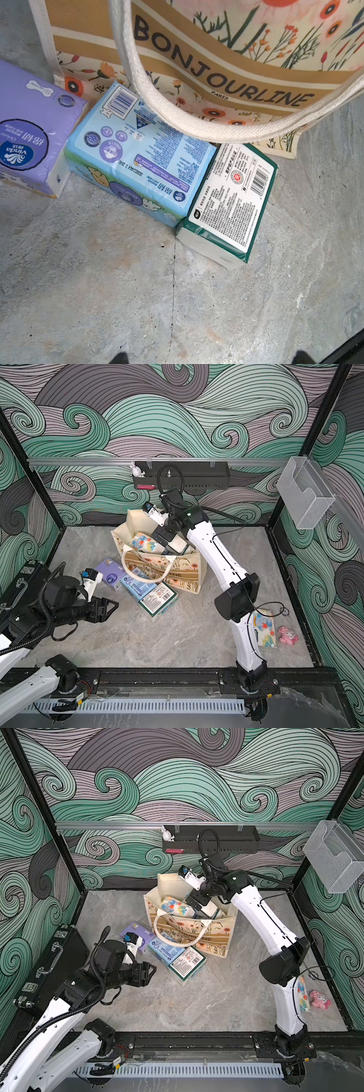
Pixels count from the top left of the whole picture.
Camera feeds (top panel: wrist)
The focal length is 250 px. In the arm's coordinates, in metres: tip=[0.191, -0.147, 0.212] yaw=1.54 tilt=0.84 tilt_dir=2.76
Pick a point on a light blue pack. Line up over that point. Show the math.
Light blue pack: pixel (139, 163)
Where the gripper would land: (145, 320)
Offset right in the image ≈ -0.026 m
Offset up in the image ≈ 0.150 m
Image right, in the arm's axes = (cos(yaw), sin(yaw)) = (cos(1.54), sin(1.54)) = (0.031, 1.000)
Image up, in the arm's axes = (-sin(yaw), cos(yaw)) = (-1.000, 0.031)
Move = offset right · image right + offset up · image up = -0.026 · (0.031, 1.000) + 0.150 · (-1.000, 0.031) = (-0.151, -0.021) m
Target = tip + move = (0.191, -0.147) + (-0.151, -0.021) = (0.040, -0.168) m
Distance to move = √((-0.151)² + (-0.021)²) = 0.152 m
Lined up before the move (within 0.02 m)? 0.152 ≥ 0.02, so no
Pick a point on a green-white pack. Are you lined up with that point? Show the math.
Green-white pack: pixel (229, 200)
Where the gripper would land: (145, 320)
Offset right in the image ≈ 0.081 m
Offset up in the image ≈ 0.126 m
Image right, in the arm's axes = (cos(yaw), sin(yaw)) = (cos(1.54), sin(1.54)) = (0.031, 1.000)
Image up, in the arm's axes = (-sin(yaw), cos(yaw)) = (-1.000, 0.031)
Move = offset right · image right + offset up · image up = 0.081 · (0.031, 1.000) + 0.126 · (-1.000, 0.031) = (-0.123, 0.085) m
Target = tip + move = (0.191, -0.147) + (-0.123, 0.085) = (0.068, -0.062) m
Distance to move = √((-0.123)² + 0.085²) = 0.150 m
Lined up (within 0.02 m)? 0.150 ≥ 0.02, so no
